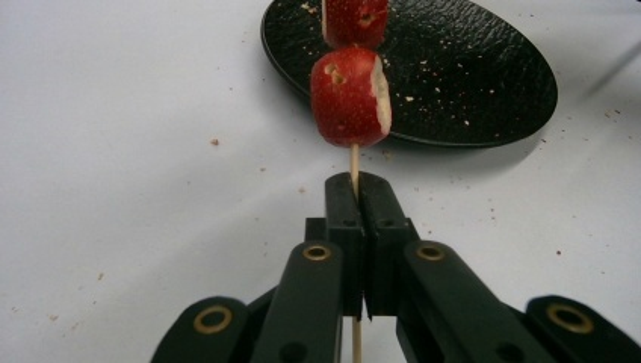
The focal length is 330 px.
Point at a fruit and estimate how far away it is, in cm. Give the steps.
Pixel: (349, 94)
Endpoints: (343, 48), (356, 144)
Size in the image = √((356 − 343)² + (144 − 48)²) = 97 px
Actual size ≈ 2.7 cm
Depth = focal length × actual size / size in the image = 330 × 2.7 / 97 = 9.2 cm
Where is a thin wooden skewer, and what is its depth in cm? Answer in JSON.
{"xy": [357, 345], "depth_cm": 9.0}
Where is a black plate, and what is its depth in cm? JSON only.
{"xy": [467, 71], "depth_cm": 24.2}
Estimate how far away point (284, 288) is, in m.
0.061
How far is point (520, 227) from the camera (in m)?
0.173
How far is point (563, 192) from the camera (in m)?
0.193
